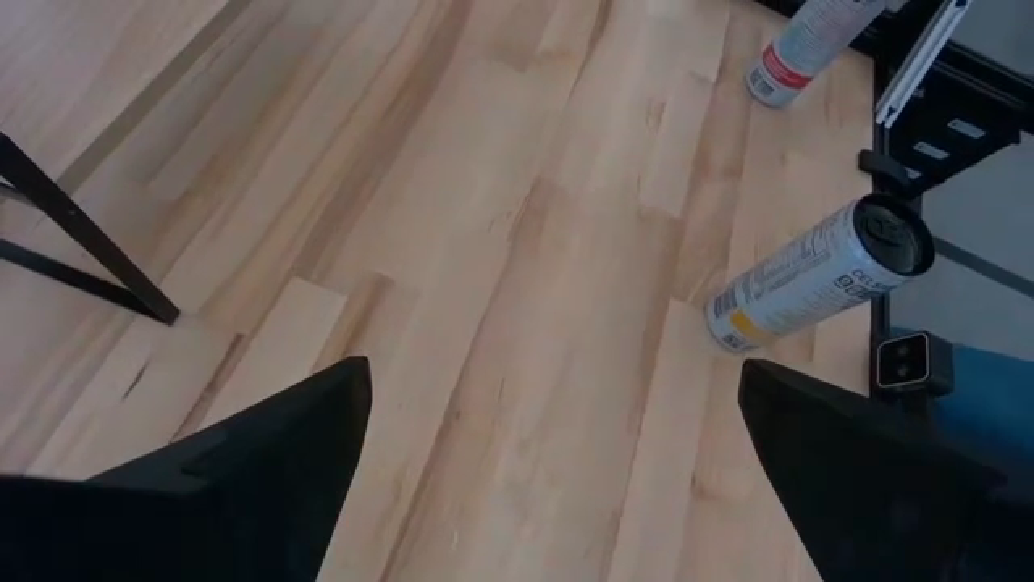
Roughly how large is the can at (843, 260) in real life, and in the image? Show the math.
True span ≈ 15.7 cm
Opposite edges: (710, 327), (921, 221)
Span in the image = sqrt((921 - 710)^2 + (327 - 221)^2) = 236 px
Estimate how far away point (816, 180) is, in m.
0.534
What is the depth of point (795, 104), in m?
0.572
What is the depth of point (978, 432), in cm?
42.0
